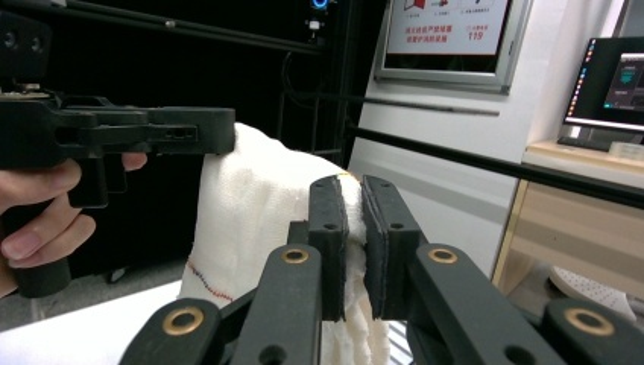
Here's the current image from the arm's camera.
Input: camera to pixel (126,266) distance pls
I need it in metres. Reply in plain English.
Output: It's roughly 1.37 m from the lens.
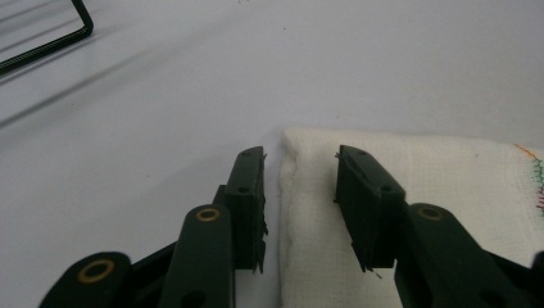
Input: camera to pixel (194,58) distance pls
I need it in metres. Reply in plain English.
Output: It's roughly 0.14 m from the lens.
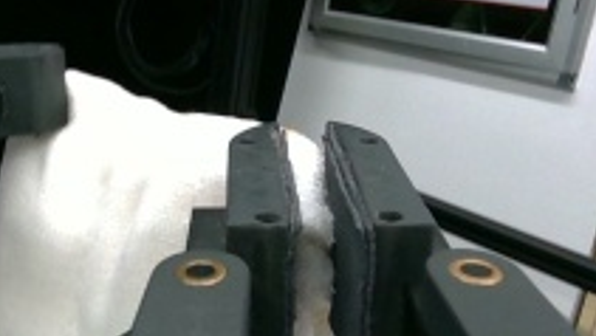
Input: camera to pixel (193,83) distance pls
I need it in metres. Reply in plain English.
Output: It's roughly 1.37 m from the lens.
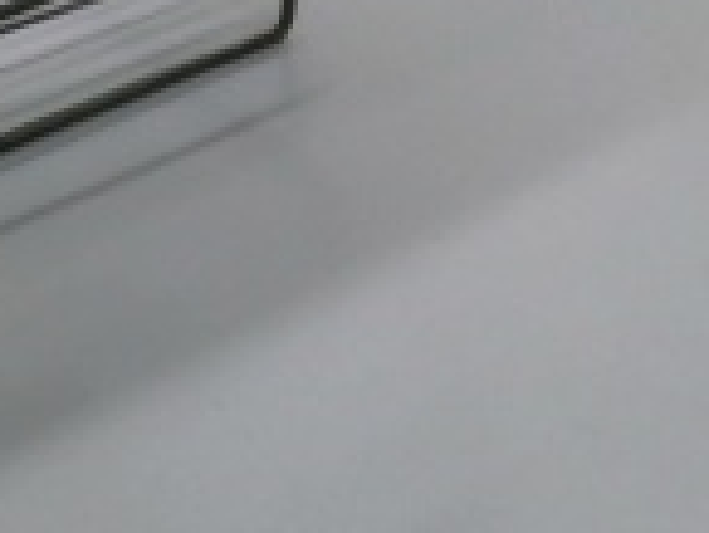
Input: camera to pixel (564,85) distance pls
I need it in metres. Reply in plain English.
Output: It's roughly 0.29 m from the lens.
